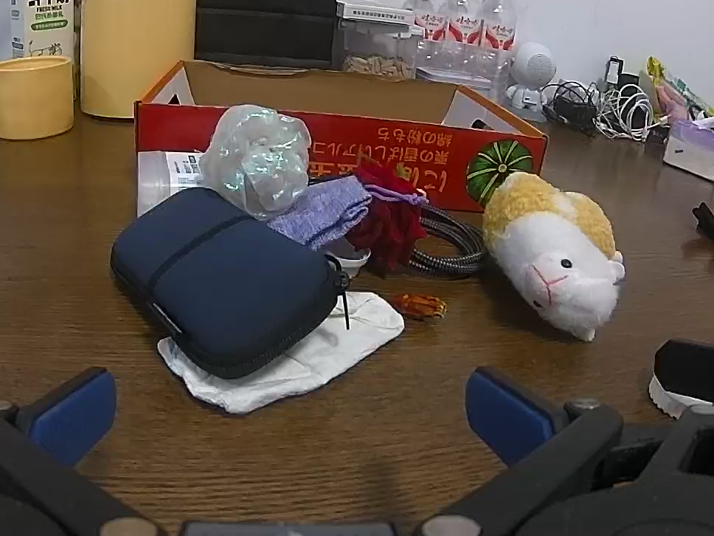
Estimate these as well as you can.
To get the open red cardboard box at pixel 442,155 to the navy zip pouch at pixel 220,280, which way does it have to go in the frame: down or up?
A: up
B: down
B
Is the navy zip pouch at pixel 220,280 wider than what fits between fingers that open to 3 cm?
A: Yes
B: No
A
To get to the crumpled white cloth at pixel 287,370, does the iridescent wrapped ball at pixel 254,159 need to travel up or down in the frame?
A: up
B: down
B
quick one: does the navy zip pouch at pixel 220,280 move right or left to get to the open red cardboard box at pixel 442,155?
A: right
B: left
A
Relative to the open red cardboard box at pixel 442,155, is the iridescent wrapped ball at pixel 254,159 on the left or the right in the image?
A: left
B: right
A
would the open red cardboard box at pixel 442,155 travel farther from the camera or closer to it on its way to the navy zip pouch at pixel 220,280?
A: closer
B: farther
A
